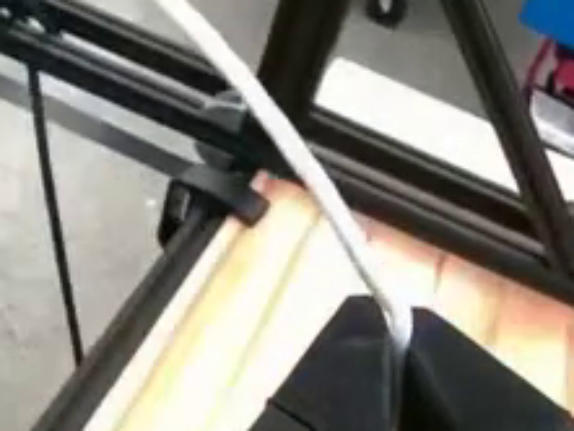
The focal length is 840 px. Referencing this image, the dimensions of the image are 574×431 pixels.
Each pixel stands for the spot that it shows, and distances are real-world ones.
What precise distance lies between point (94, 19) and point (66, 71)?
61mm

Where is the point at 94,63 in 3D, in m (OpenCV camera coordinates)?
(-0.133, -0.106, 0.587)

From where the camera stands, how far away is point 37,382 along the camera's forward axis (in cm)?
126.7

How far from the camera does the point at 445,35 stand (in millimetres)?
2395

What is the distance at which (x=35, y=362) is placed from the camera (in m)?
1.292

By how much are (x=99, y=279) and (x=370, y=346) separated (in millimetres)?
1400

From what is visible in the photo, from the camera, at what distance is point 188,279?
483mm

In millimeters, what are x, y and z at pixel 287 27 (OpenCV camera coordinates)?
(0, -113, 503)

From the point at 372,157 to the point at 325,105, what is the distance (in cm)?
7.5

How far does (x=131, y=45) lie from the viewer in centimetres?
61.4

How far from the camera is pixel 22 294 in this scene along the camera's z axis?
1.382 m

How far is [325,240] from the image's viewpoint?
539 millimetres

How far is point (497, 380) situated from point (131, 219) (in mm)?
1523

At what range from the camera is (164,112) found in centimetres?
57.7

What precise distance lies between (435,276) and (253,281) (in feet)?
0.406

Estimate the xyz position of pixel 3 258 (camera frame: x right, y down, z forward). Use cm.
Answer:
(-47.4, 7.1, 142.7)

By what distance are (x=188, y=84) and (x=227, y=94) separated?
5.3 cm

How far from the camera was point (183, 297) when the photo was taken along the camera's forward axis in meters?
0.472
